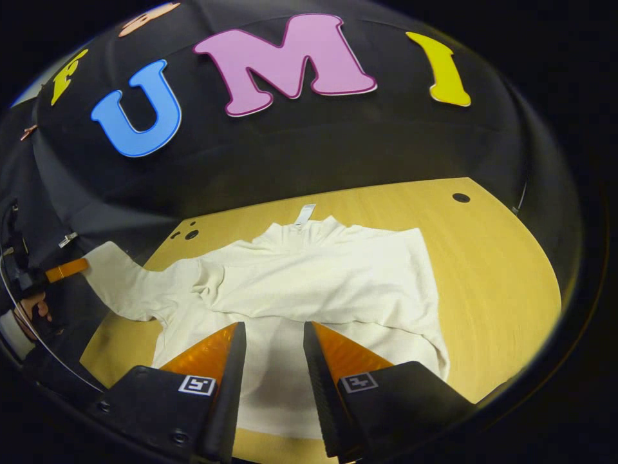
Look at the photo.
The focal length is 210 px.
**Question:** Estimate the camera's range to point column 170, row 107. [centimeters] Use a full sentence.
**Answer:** The estimated depth of point column 170, row 107 from the camera is 33.7 centimeters.

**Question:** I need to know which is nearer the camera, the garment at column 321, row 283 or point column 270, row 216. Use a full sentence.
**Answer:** Weighing the garment at column 321, row 283 against point column 270, row 216 for camera distance, the nearer is the garment at column 321, row 283.

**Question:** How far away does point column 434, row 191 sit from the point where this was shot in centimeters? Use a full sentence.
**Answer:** The depth at point column 434, row 191 is 54.6 centimeters.

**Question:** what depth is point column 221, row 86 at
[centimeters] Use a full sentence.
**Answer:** Point column 221, row 86 is at a depth of 33.7 centimeters.

